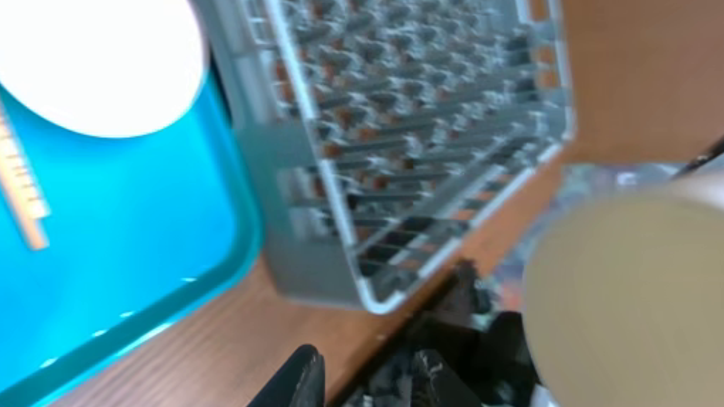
1. I need the approach-axis distance from the fingertips to the teal tray at x=29, y=316.
5.8 inches
2. how far left-right is the teal tray at x=29, y=316 relative to the hand
8.1 inches to the left
